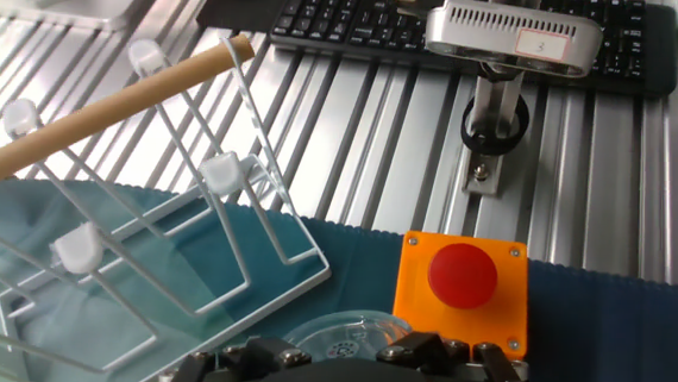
Q: How far off is the point at (x=108, y=177) from whoever took this picture (centimetres)?
A: about 49.0cm
Q: The point at (x=76, y=329) is less than 20cm from camera, true? (yes/no)
A: no
Q: Distance of the point at (x=151, y=198) from camera < 20cm? (yes/no)
A: no
Q: is the point at (x=567, y=61) behind the point at (x=22, y=205) depth-wise
(yes/no)
A: no
Q: Estimate the camera's range to the point at (x=658, y=125). (in centimetres)
A: about 44.9cm
Q: Distance between the point at (x=22, y=205) and the point at (x=76, y=329) please
(in centimetres)
A: about 12.4cm
Q: Tell me the distance from the viewpoint to the point at (x=68, y=66). (in centimetres)
A: about 58.0cm
